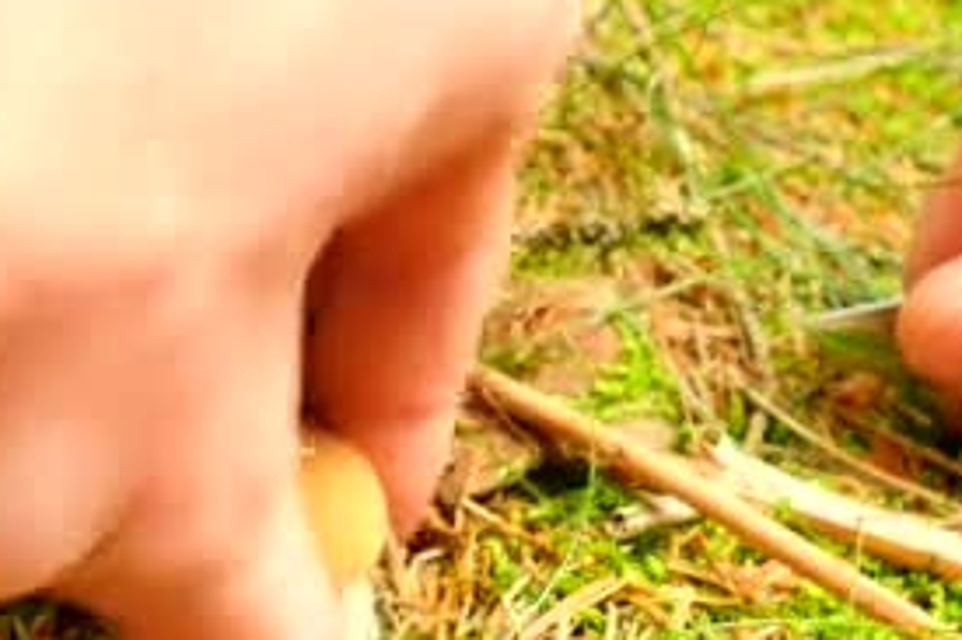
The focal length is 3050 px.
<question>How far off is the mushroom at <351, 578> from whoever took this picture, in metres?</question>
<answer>0.423 m</answer>
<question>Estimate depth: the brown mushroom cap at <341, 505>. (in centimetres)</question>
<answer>41.3 cm</answer>
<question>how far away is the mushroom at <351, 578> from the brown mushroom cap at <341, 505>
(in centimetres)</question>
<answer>1.4 cm</answer>
